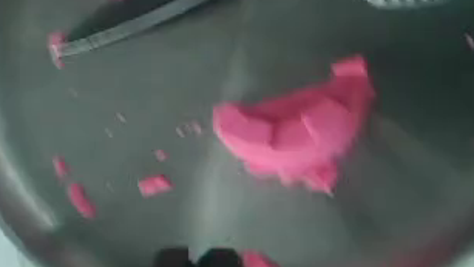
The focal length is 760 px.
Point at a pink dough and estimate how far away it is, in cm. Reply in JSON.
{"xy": [289, 138], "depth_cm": 28.2}
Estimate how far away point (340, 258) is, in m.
0.278
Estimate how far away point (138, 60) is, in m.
0.322
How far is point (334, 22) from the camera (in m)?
0.300
